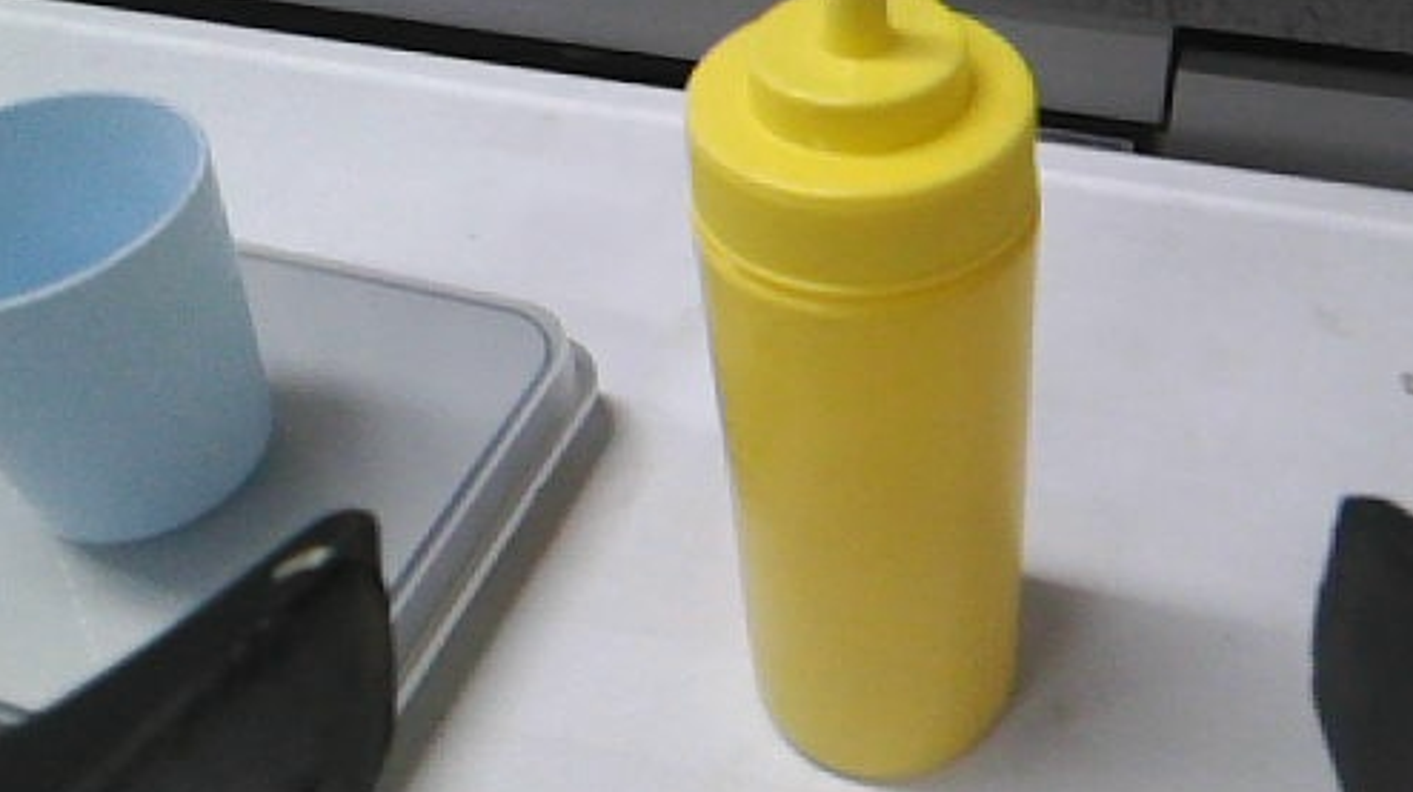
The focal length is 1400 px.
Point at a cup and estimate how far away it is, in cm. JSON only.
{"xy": [104, 355], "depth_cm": 28.5}
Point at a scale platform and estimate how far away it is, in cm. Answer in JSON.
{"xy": [441, 413], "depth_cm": 35.9}
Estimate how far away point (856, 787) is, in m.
0.315
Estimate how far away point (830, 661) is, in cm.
29.1
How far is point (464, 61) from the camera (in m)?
0.557
